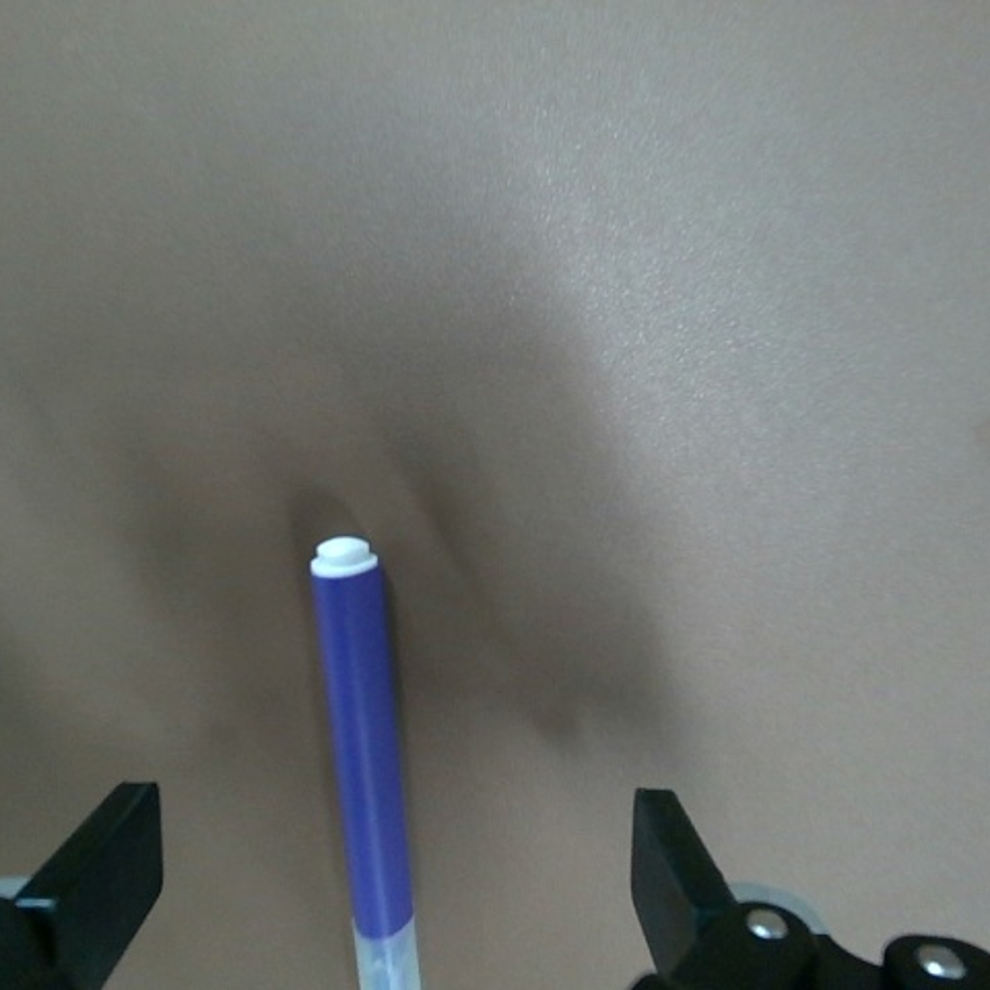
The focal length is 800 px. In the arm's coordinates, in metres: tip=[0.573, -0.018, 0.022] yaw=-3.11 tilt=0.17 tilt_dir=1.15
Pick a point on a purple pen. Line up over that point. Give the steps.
Purple pen: pixel (359, 772)
Going straight down, the gripper lands at: (416, 729)
Error right in the image ≈ -0.012 m
Error up in the image ≈ -0.007 m
Image right, in the arm's axes = (cos(yaw), sin(yaw)) = (cos(-3.11), sin(-3.11)) = (-1.000, -0.032)
Image up, in the arm's axes = (-sin(yaw), cos(yaw)) = (0.032, -1.000)
Move = error right × image right + error up × image up = -0.012 × (-1.000, -0.032) + (-0.007) × (0.032, -1.000) = (0.012, 0.007) m
Target = tip + move = (0.573, -0.018) + (0.012, 0.007) = (0.585, -0.011) m
Distance to move = √(0.012² + 0.007²) = 0.014 m
Lined up to begin with (within 0.02 m)? 0.014 < 0.02, so yes
